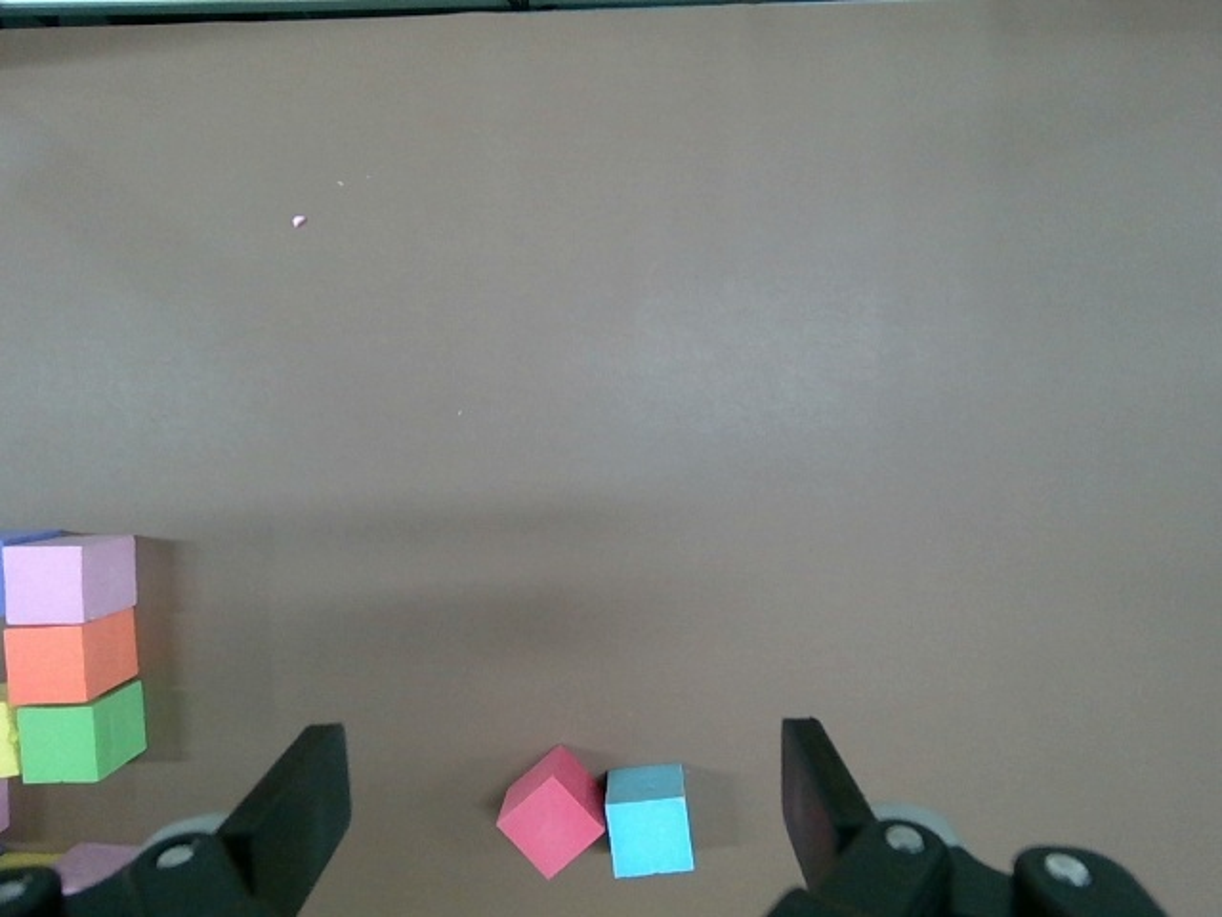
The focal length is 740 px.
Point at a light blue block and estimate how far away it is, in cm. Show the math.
Position in the image: (652, 822)
Endpoints: (608, 825), (690, 817)
Size in the image = √((690 - 608)² + (825 - 817)²) = 82 px
Physical size ≈ 6.3 cm
Depth = focal length × physical size / size in the image = 740 × 6.3 / 82 = 56.9 cm
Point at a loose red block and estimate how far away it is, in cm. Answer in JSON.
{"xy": [554, 809], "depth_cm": 55.8}
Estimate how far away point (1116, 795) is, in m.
0.601
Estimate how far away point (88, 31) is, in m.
0.590
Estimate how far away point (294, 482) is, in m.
0.606
